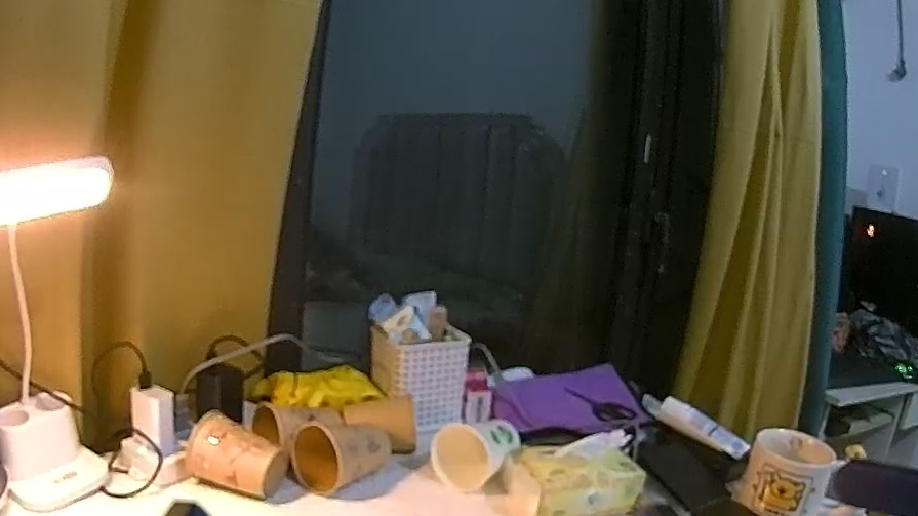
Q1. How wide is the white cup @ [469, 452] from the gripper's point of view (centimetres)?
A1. around 8.3 centimetres

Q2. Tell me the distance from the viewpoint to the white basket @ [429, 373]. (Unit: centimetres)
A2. around 75.0 centimetres

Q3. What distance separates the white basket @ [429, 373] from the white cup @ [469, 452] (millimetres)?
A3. around 147 millimetres

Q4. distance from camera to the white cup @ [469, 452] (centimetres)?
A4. around 62.9 centimetres

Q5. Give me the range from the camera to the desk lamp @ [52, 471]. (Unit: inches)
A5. around 21.0 inches

